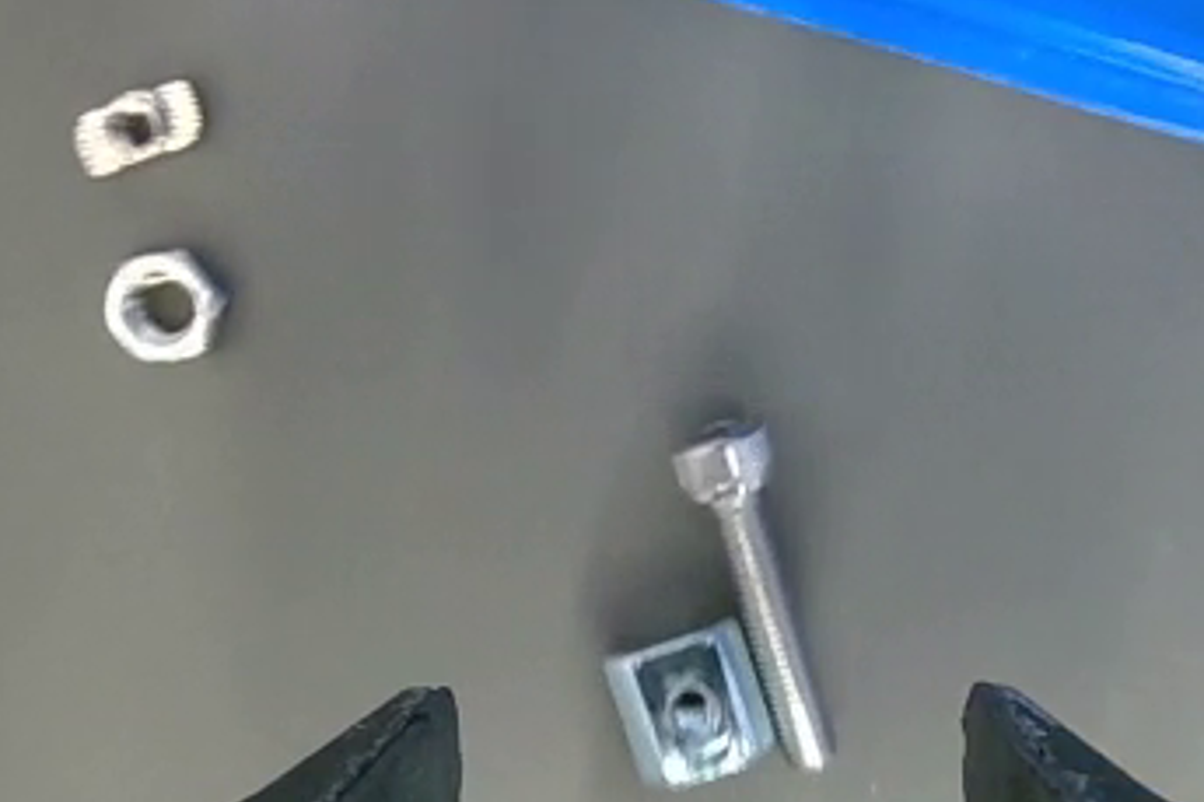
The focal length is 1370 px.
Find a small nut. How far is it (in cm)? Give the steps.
Pixel: (162, 299)
Edge pixels: (106, 306), (225, 306)
Apparent size = 225 - 106 = 119 px
Actual size: about 1.5 cm
Depth = focal length * actual size / apparent size = 1370 * 1.5 / 119 = 17.3 cm
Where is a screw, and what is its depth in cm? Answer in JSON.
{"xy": [722, 471], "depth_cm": 17.7}
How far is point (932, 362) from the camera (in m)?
0.18
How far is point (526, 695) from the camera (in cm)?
18.7
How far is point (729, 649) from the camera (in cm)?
18.5
